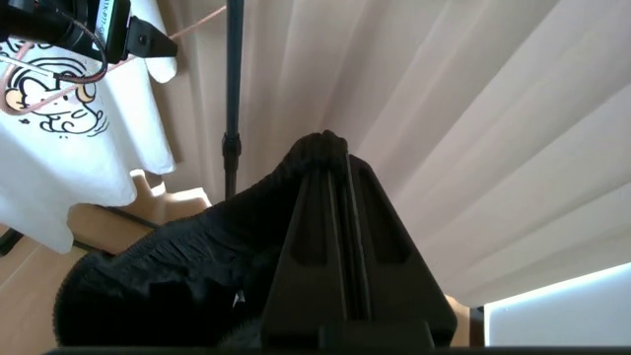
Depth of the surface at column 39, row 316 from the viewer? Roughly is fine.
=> I'd estimate 105 cm.
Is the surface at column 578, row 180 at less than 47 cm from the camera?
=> No.
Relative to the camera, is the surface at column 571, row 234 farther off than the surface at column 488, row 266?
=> No.
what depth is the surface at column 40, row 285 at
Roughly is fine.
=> About 110 cm.
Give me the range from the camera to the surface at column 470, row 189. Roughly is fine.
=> Maybe 86 cm.
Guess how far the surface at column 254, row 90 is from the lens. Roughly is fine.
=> The surface at column 254, row 90 sits about 81 cm away.
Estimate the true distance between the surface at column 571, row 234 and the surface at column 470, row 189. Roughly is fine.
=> Roughly 31 cm.
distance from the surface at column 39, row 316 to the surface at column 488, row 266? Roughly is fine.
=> It's about 152 cm.
